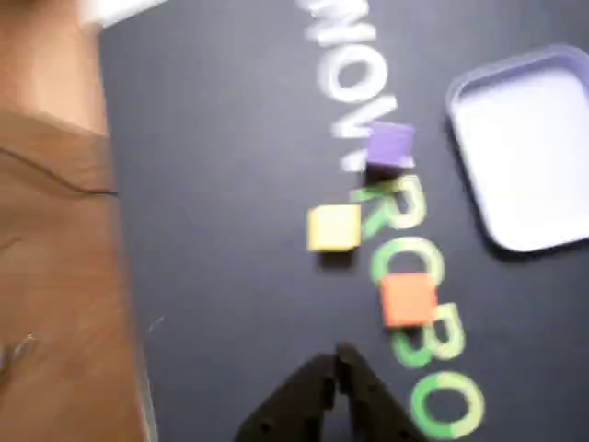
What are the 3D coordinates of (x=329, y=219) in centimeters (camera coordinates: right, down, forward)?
(2.0, -0.3, 17.5)

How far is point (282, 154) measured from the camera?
20.3 centimetres

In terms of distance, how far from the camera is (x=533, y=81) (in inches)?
7.09

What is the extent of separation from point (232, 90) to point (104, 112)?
0.094 m

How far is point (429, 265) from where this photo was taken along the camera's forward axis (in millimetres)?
188

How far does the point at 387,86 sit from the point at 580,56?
4.31 inches

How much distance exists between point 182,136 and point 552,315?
24.7cm

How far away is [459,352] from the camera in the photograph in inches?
7.32

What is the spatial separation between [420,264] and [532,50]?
0.460ft

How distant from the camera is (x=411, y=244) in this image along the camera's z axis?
7.47 inches

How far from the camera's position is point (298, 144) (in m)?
0.201

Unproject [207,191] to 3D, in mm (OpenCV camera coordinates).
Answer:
(-56, -22, 209)

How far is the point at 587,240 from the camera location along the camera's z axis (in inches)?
6.90

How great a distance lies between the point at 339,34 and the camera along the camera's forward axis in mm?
201

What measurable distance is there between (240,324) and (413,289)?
0.355 ft

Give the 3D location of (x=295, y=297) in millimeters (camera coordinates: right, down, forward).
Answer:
(2, 45, 200)

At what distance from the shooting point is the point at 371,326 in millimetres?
193

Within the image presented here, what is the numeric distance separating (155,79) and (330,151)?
130 millimetres
